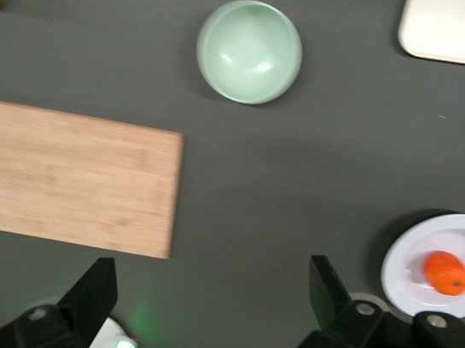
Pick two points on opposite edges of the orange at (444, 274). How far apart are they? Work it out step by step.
Actual size ~ 6.5 cm
Opposite edges: (433, 286), (460, 260)
Size in pixels = sqrt((460 - 433)**2 + (286 - 260)**2) = 37 px
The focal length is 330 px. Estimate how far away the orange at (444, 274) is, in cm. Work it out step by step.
Distance = focal length * actual size / size in pixels = 330 * 6.5 / 37 = 58.0 cm
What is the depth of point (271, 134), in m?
0.543
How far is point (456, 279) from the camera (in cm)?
54.1
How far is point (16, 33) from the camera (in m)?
0.510
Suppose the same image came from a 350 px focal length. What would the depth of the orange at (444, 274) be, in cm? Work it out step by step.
Distance = focal length * actual size / size in pixels = 350 * 6.5 / 37 = 61.5 cm
